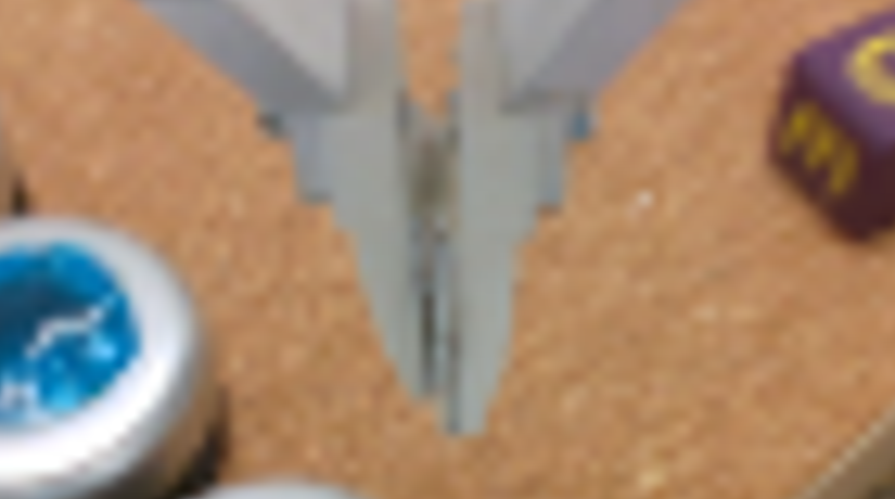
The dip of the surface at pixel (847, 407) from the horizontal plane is 0°.
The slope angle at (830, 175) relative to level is 88°.
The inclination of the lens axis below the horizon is 51°.
